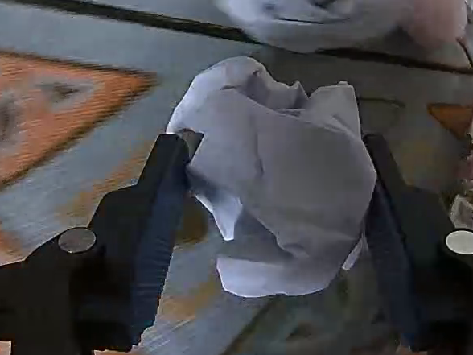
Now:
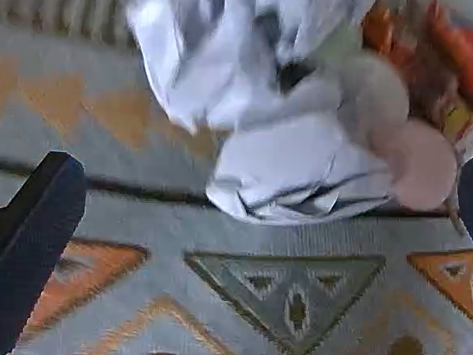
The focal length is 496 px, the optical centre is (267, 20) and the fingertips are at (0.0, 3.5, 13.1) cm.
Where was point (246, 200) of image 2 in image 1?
out of view
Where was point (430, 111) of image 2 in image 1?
out of view
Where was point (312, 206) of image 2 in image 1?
[333, 7]
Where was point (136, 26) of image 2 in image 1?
out of view
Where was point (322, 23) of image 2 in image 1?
out of view
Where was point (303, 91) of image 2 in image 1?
out of view
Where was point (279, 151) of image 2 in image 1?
out of view
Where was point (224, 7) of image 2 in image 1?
out of view
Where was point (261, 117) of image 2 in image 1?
out of view
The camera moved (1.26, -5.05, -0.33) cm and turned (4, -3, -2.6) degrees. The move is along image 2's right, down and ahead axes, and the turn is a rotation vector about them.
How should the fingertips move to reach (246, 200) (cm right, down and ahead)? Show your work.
In image 1: out of view, so can't triangulate
Depth ≈ 14.4 cm
Right of the camera ≈ -0.6 cm
Down from the camera ≈ 5.5 cm
Offset = (right, down, depth) - fingertips = (-0.6, 5.5, 14.4) - (0.0, 3.5, 13.1) = (-0.6, 2.0, 1.3) cm
Between the fingers? no
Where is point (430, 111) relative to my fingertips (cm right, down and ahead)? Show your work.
In image 1: out of view, so can't triangulate
Depth ≈ 21.7 cm
Right of the camera ≈ 7.5 cm
Down from the camera ≈ 4.2 cm
Offset = (right, down, depth) - fingertips = (7.5, 4.2, 21.7) - (0.0, 3.5, 13.1) = (7.5, 0.7, 8.6) cm
Between the fingers? no
